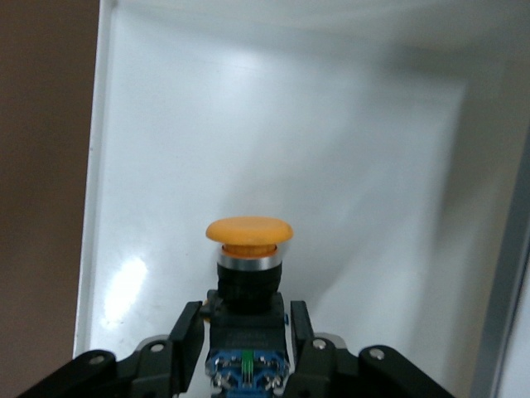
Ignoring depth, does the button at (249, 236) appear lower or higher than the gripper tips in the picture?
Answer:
higher
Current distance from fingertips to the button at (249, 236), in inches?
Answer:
1.9 in
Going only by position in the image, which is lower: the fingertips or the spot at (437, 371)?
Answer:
the spot at (437, 371)
